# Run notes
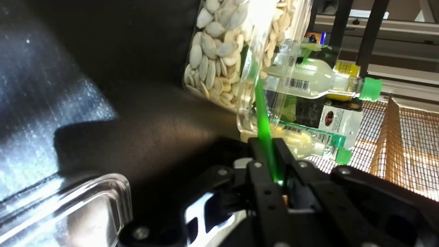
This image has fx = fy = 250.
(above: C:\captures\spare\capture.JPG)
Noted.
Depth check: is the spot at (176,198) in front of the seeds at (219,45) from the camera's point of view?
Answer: yes
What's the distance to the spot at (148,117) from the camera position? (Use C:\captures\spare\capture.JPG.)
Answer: 18.7 cm
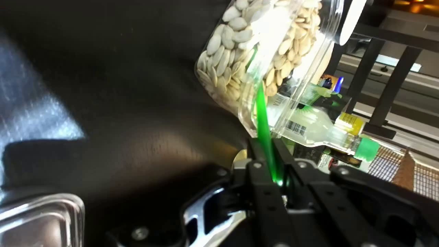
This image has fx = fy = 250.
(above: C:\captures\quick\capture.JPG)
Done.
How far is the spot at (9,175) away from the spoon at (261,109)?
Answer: 14.8 cm
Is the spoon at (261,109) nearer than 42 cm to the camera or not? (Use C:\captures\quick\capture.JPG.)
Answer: yes
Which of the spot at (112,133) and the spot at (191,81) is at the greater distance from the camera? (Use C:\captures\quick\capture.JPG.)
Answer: the spot at (191,81)
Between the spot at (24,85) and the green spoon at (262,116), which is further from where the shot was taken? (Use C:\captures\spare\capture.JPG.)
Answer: the green spoon at (262,116)
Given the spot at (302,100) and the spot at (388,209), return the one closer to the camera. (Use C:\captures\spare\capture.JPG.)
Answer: the spot at (388,209)
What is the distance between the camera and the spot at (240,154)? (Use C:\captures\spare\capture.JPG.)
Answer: 37.6 cm
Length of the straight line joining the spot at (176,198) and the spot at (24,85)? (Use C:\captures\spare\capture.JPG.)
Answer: 8.0 cm
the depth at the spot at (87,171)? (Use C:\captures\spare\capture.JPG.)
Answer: 14.8 cm
